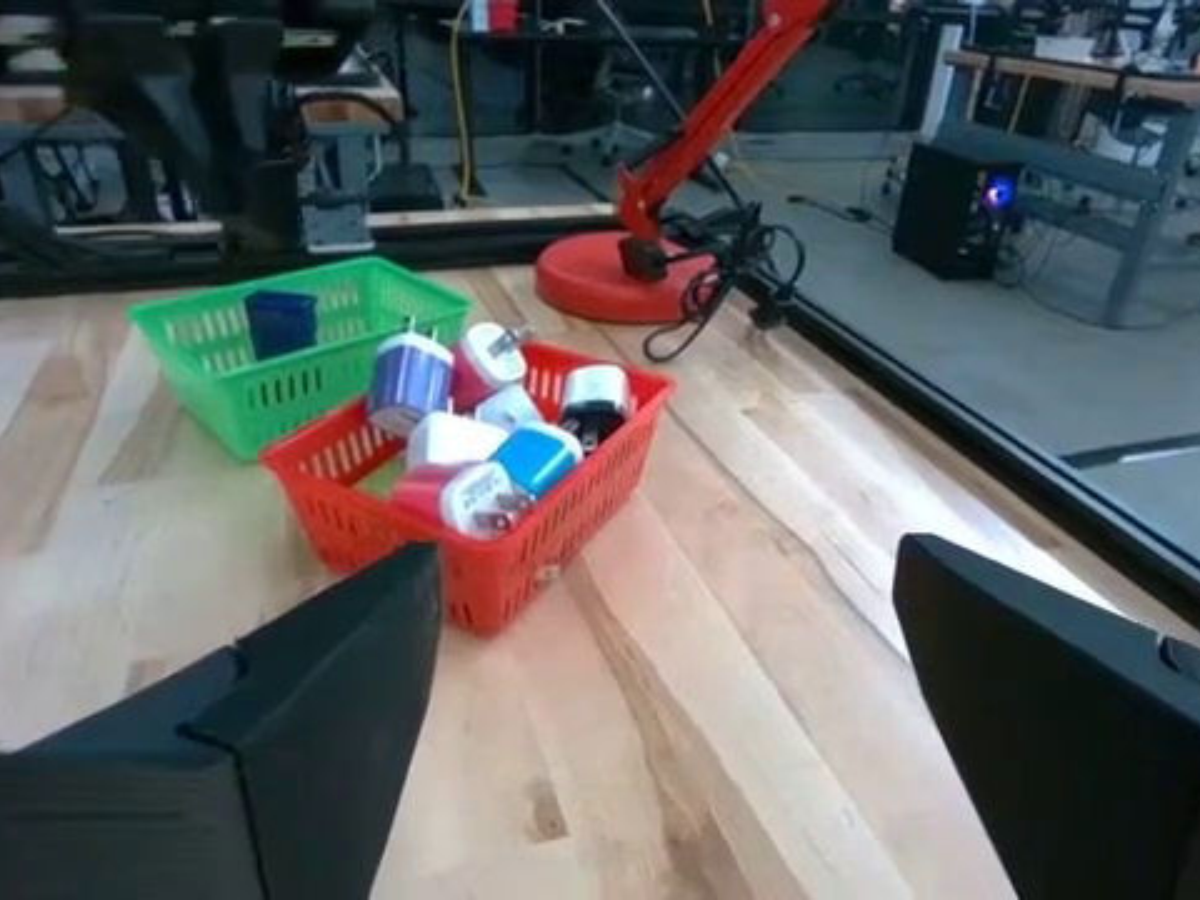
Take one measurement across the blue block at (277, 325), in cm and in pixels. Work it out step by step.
True size ≈ 3.3 cm
Edge pixels: (251, 325), (316, 325)
Apparent size = 316 - 251 = 65 px
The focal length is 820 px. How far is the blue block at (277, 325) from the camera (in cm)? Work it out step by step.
Depth = focal length × true size / apparent size = 820 × 3.3 / 65 = 41.6 cm
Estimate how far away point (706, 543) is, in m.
0.372
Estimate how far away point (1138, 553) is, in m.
0.361
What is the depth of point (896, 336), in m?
2.746
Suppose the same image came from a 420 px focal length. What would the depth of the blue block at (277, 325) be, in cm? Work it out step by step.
Depth = focal length × true size / apparent size = 420 × 3.3 / 65 = 21.3 cm
